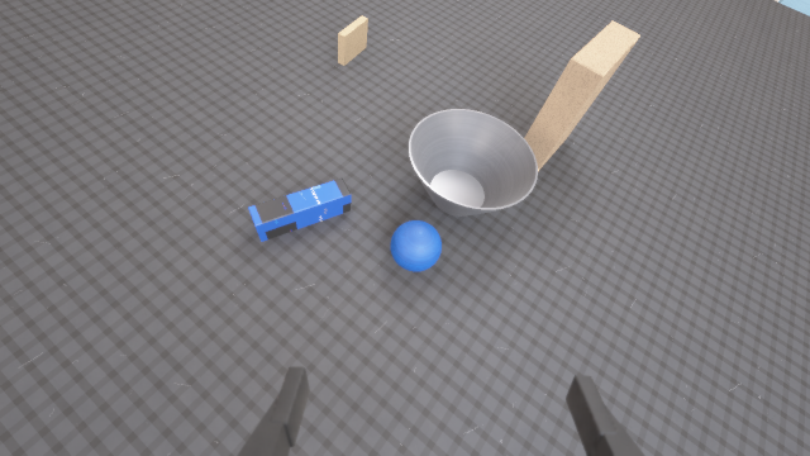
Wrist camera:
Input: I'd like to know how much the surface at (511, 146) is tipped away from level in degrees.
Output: 63°
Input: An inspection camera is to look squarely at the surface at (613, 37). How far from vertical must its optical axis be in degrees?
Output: 0°
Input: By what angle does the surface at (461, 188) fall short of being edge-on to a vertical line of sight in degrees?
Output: 90°
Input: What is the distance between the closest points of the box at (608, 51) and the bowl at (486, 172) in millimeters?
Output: 22 mm
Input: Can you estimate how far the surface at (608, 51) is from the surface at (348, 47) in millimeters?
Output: 278 mm
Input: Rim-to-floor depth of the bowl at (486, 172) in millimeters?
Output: 53 mm
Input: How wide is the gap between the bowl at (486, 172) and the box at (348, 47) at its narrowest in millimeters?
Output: 166 mm
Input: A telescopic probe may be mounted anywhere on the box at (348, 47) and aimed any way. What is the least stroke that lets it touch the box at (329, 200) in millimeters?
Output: 196 mm
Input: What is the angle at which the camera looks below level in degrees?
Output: 57°
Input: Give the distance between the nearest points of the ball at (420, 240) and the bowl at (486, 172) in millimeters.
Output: 21 mm
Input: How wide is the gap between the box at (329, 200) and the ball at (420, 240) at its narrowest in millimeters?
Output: 51 mm
